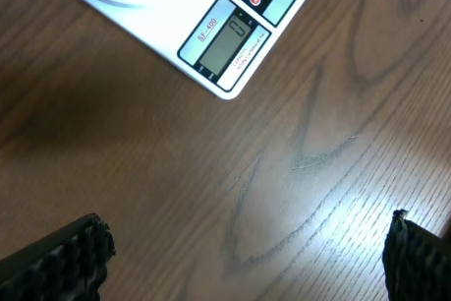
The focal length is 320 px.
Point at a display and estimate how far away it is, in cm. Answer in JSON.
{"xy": [232, 35], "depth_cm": 27.6}
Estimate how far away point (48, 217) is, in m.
0.266
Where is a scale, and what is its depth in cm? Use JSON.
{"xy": [210, 12], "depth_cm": 27.1}
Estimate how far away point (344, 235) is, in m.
0.301
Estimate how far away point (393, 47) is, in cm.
31.6
